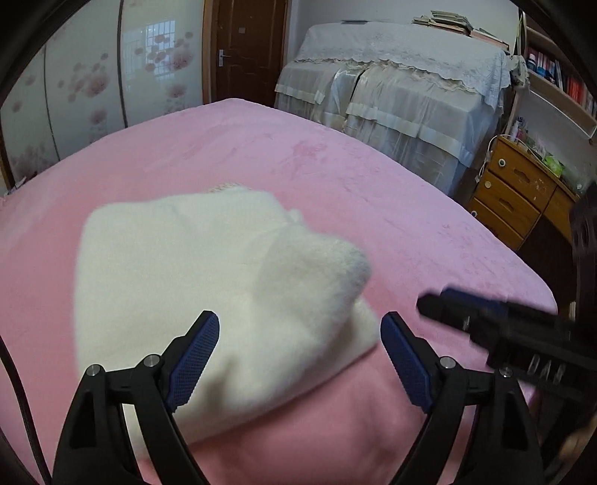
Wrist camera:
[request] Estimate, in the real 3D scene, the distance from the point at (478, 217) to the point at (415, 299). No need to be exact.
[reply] The segment joining the point at (478, 217) and the point at (415, 299) has a length of 959 millimeters.
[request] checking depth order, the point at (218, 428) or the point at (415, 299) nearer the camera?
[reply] Depth-wise, of the point at (218, 428) and the point at (415, 299), the nearer is the point at (218, 428).
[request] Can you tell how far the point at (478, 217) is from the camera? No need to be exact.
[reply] Relative to the camera, the point at (478, 217) sits at a depth of 838 millimeters.
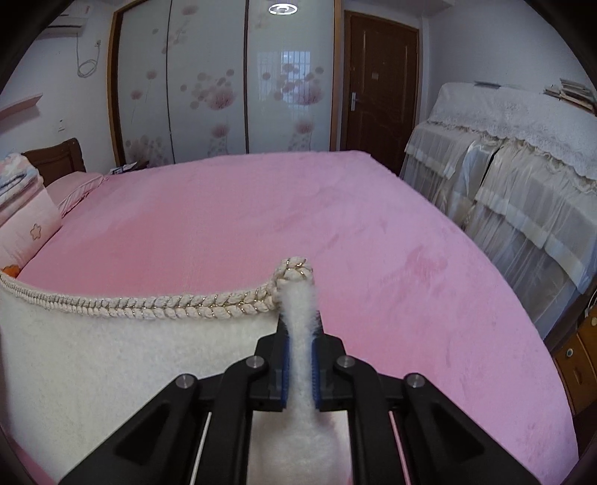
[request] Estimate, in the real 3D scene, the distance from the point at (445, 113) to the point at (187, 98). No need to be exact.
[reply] The segment joining the point at (445, 113) and the point at (187, 98) has a length of 1946 millimeters.
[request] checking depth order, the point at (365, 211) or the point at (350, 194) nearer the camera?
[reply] Depth-wise, of the point at (365, 211) and the point at (350, 194), the nearer is the point at (365, 211).
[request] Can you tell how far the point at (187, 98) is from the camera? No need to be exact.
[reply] Relative to the camera, the point at (187, 98) sits at a depth of 1379 millimeters.
